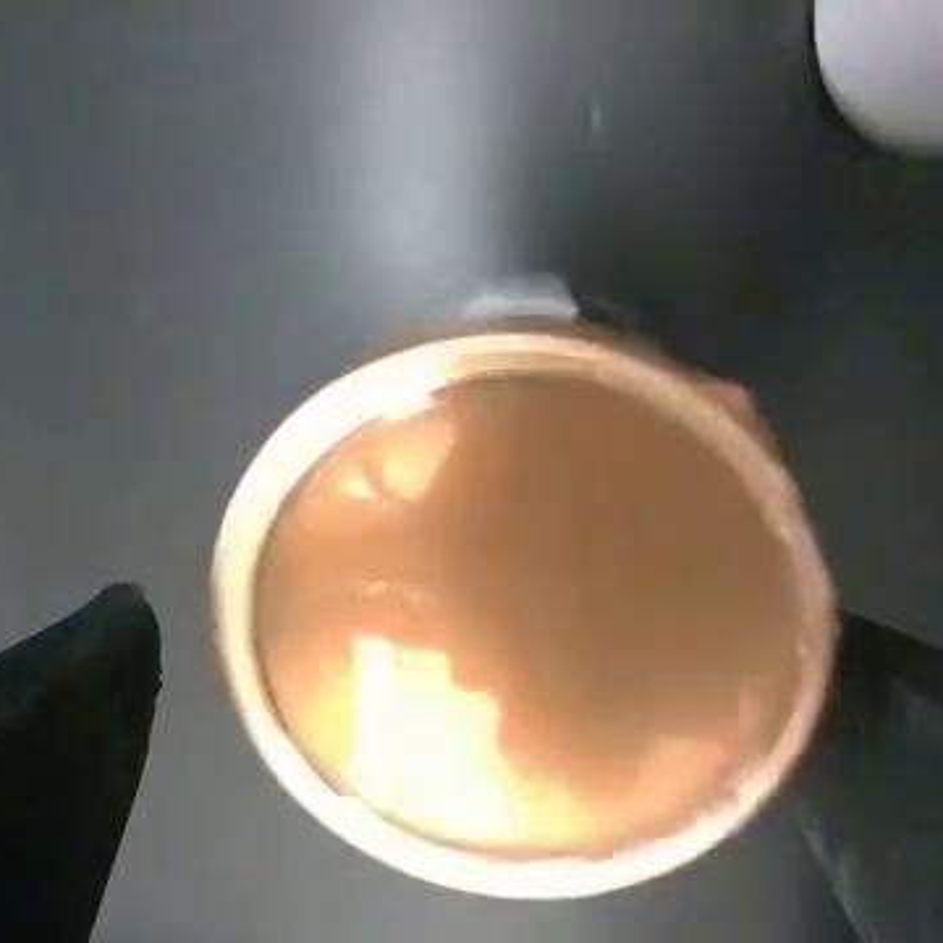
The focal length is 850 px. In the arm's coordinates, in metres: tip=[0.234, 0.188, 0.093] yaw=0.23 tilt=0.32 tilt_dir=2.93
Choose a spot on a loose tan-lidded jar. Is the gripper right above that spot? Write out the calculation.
Loose tan-lidded jar: pixel (522, 598)
Spot straight below the gripper: (447, 627)
Error right in the image ≈ 0.013 m
Error up in the image ≈ 0.015 m
Image right, in the arm's axes = (cos(yaw), sin(yaw)) = (cos(0.23), sin(0.23)) = (0.974, 0.228)
Image up, in the arm's axes = (-sin(yaw), cos(yaw)) = (-0.228, 0.974)
Move = error right × image right + error up × image up = 0.013 × (0.974, 0.228) + 0.015 × (-0.228, 0.974) = (0.009, 0.018) m
Goal = tip + move = (0.234, 0.188) + (0.009, 0.018) = (0.243, 0.206) m
Distance to move = √(0.009² + 0.018²) = 0.02012 m
Lined up (within 0.02 m)? 0.02012 ≥ 0.02, so no
